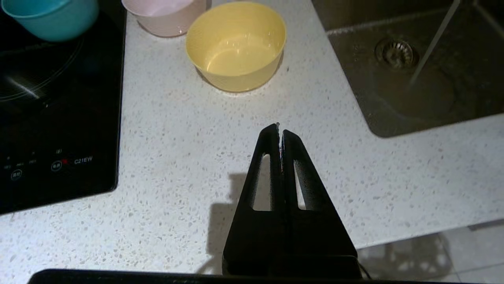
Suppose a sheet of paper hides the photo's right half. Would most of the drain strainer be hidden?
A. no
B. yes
B
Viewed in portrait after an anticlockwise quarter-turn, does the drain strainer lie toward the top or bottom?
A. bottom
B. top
B
